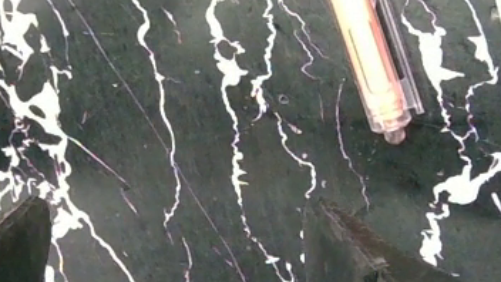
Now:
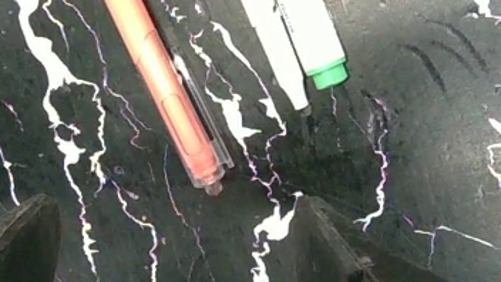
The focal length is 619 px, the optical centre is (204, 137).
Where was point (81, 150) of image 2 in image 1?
[243, 71]
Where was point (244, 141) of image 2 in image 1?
[440, 85]
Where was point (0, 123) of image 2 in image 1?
[157, 31]
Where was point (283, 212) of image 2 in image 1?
[475, 174]
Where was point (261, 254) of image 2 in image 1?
[437, 216]
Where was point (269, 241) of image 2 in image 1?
[450, 204]
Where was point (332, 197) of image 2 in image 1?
out of view
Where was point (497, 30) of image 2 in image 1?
out of view
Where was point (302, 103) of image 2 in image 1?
out of view
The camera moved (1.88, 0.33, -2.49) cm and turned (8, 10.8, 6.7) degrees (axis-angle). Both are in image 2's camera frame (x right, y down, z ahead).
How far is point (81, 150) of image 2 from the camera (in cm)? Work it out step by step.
In image 1: (243, 71)
Lens distortion: small
Corrected for the turn = (243, 71) rotated by (-8, -10.8, -6.7) degrees = (123, 160)
Parallax in x = 123 - 81 = 42 px
Pixels from centre = 123 - 204 = -81 px
Depth = (focal length * move right - pixels from centre * move ahead) / parallax = (619 * 1.88 - (-81) * (-2.49)) / 42 = (1163.72 - 201.69) / 42 = 962.03 / 42 = 22.9 cm
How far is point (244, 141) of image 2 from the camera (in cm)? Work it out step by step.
In image 1: (440, 85)
Lens distortion: small
Corrected for the turn = (440, 85) rotated by (-8, -10.8, -6.7) degrees = (311, 153)
Parallax in x = 311 - 244 = 67 px
Pixels from centre = 311 - 204 = 107 px
Depth = (focal length * move right - pixels from centre * move ahead) / parallax = (619 * 1.88 - 107 * (-2.49)) / 67 = (1163.72 - (-266.43)) / 67 = 1430.15 / 67 = 21.3 cm
